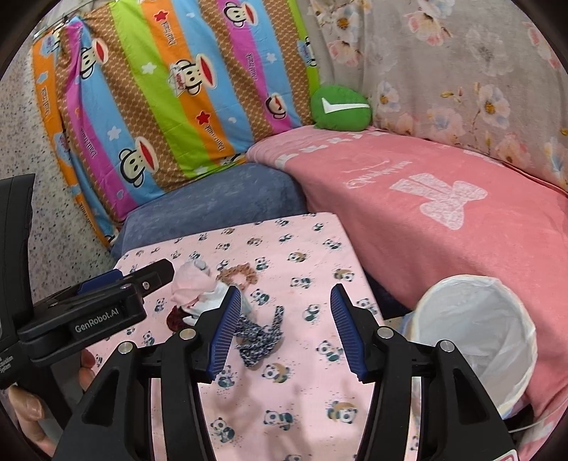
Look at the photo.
Operator: how far away is pixel (146, 367) from the camera in this shot
1) 15 centimetres
2) 4 centimetres
3) 6 centimetres
4) 10 centimetres
Robot: 3
Operator: Would you say pixel (139, 106) sits under 40 centimetres away from the camera?
1) No
2) Yes
Robot: 1
Operator: Give the depth of pixel (162, 97) relative to the camera.
1) 154 centimetres
2) 102 centimetres
3) 44 centimetres
4) 67 centimetres
Robot: 4
